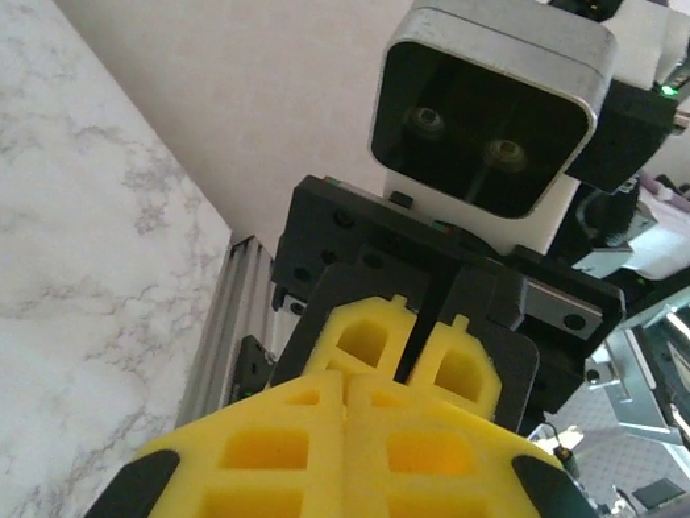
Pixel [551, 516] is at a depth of 5 centimetres.
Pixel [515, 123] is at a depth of 10 centimetres.
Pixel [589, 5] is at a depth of 12 centimetres.
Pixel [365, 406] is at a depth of 8 centimetres.
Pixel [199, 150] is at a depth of 66 centimetres.
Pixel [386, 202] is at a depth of 15 centimetres.
